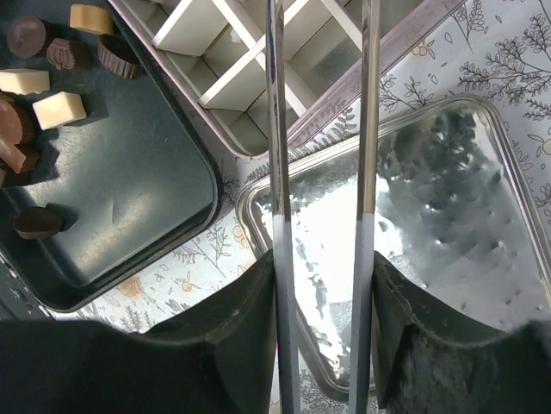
**If the image centre were the origin and the x-axis pointed right, would the black tray located at (126,176)'s x value be positive or negative?**
negative

**To back away from the black tray located at (126,176), should the gripper move toward the right or left side of the image?**
right

